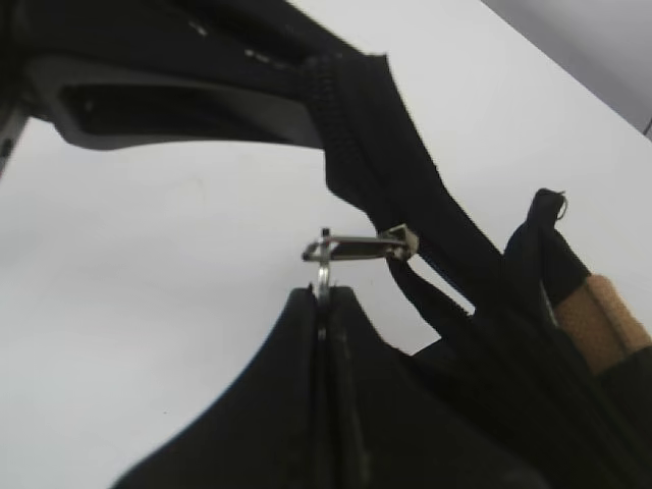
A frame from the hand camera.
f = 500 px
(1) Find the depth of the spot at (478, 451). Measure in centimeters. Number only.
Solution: 6.1
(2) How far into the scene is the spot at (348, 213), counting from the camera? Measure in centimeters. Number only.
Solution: 37.5
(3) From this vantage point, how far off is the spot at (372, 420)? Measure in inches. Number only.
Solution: 2.7
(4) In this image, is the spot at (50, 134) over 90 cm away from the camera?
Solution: No.
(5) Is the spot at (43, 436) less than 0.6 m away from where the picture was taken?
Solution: Yes.
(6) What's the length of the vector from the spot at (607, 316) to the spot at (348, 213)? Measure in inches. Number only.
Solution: 10.0
